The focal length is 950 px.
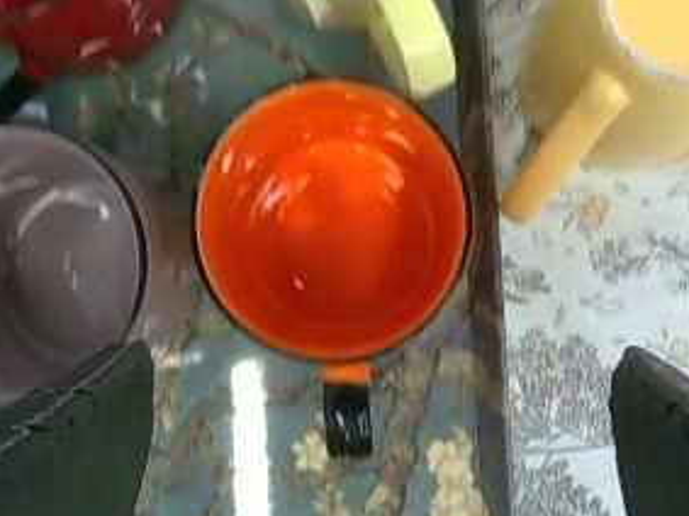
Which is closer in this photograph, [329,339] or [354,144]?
[329,339]

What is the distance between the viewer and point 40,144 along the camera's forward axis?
305mm

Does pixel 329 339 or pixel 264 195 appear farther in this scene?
pixel 264 195

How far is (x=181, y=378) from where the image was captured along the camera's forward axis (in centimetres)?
37.9

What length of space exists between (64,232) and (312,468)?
0.14m

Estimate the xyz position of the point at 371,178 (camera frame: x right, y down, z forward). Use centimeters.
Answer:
(1.0, -2.9, 35.3)

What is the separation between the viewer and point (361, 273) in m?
0.35

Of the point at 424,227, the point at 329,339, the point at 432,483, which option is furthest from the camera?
the point at 432,483

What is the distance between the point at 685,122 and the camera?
0.30 meters

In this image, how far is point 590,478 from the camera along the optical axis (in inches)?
14.69

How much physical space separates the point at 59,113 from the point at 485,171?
0.568 feet

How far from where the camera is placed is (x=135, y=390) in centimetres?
14.0

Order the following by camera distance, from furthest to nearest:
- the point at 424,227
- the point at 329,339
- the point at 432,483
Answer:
the point at 432,483, the point at 424,227, the point at 329,339

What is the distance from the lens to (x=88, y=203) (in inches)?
14.82

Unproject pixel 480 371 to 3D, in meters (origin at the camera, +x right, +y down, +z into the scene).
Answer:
(0.054, 0.044, 0.370)

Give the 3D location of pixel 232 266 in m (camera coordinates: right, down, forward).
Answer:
(-0.036, 0.003, 0.312)

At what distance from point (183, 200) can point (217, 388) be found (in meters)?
0.07

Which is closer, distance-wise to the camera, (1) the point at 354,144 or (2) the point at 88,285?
(1) the point at 354,144

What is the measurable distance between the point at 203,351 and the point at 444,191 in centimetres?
12.7

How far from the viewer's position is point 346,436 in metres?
0.30

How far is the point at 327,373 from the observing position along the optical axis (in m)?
0.30

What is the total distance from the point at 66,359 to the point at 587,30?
0.23 meters

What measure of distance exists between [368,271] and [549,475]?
0.365 ft
